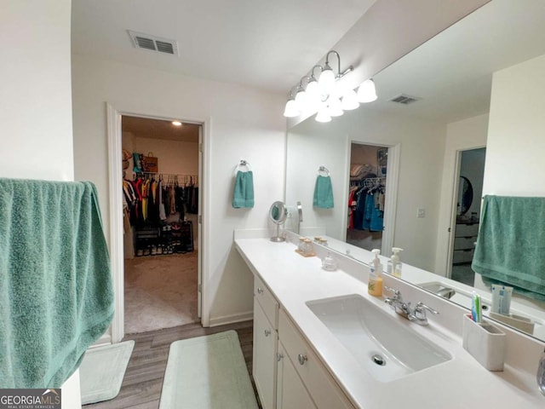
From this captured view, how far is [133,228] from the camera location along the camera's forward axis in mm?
4254

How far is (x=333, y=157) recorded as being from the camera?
70.2 inches

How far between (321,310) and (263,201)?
1465mm

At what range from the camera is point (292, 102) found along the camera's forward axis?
1919mm

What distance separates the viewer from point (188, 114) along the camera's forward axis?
2059 millimetres

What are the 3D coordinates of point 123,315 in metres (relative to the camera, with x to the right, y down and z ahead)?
(-1.41, 1.05, 2.06)

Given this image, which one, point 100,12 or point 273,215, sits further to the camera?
point 273,215

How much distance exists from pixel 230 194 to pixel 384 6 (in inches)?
70.1

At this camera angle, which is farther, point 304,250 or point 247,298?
point 247,298

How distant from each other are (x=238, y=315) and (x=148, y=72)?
2.52 metres

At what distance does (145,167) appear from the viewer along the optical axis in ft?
14.8

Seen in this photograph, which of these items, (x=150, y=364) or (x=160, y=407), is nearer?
(x=160, y=407)

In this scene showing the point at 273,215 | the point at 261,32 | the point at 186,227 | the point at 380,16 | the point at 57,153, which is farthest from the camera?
the point at 186,227

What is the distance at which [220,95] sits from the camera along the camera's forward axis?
215cm

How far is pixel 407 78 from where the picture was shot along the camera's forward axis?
3.71 ft

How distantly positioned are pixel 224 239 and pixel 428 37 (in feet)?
6.83

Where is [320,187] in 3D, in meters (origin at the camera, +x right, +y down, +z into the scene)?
(0.42, -0.15, 1.93)

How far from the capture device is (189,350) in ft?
6.18

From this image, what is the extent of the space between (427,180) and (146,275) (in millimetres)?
3763

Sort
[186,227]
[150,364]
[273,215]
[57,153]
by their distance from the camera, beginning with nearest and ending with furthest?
1. [57,153]
2. [150,364]
3. [273,215]
4. [186,227]

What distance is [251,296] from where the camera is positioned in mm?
2416

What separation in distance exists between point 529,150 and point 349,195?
973 millimetres

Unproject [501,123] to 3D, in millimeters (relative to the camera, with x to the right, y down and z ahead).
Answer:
(821, -289, 784)
